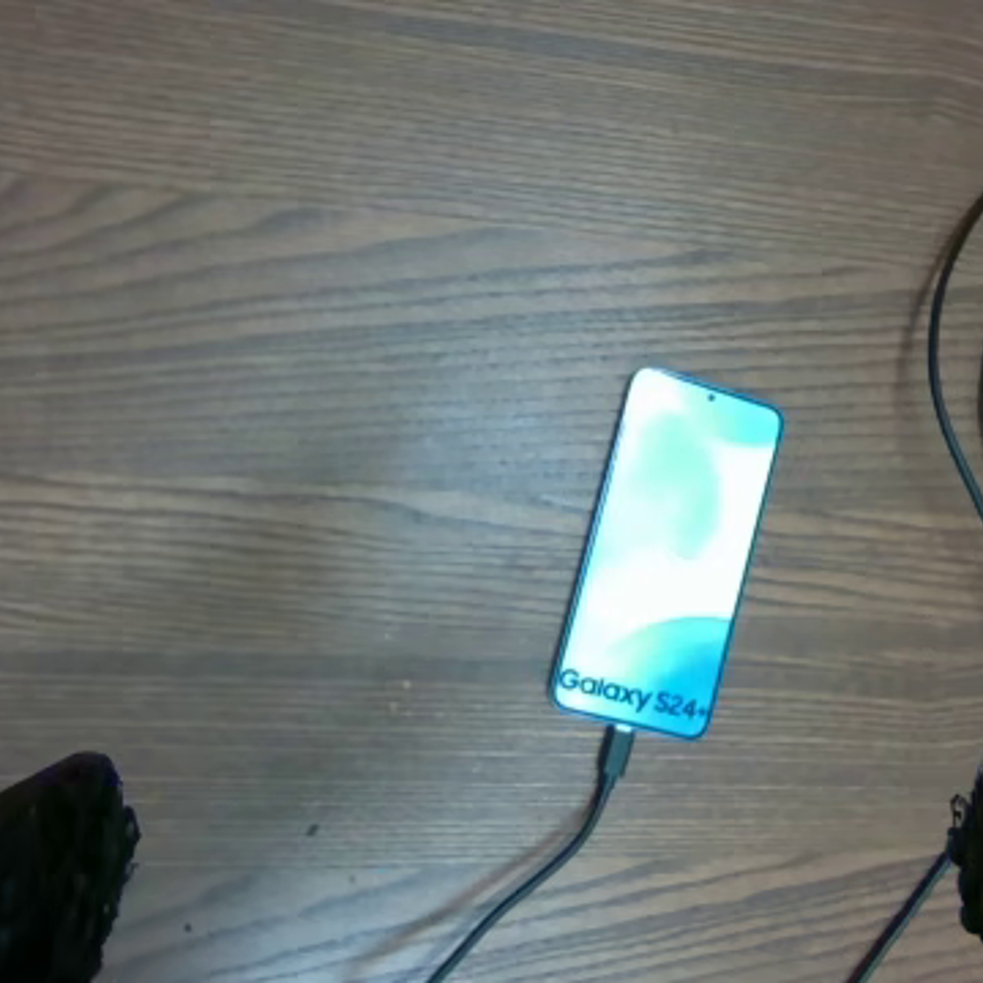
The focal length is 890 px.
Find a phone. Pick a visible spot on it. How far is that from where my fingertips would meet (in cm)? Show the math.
Where the fingertips would meet: pixel (553, 807), depth ≈ 9.5 cm
Phone: pixel (697, 440), depth ≈ 40.5 cm
Ahead = object depth - fingertip depth = 40.5 - 9.5 = 31.0 cm
Right of the fingertips ≈ 6.3 cm
Down from the fingertips ≈ -5.7 cm
Distance = √(ahead² + right² + down²) = √(31.0² + 6.3² + (-5.7)²) = 32.1 cm
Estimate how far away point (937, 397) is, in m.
0.437
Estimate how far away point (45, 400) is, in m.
0.359
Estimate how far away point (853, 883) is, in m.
0.425
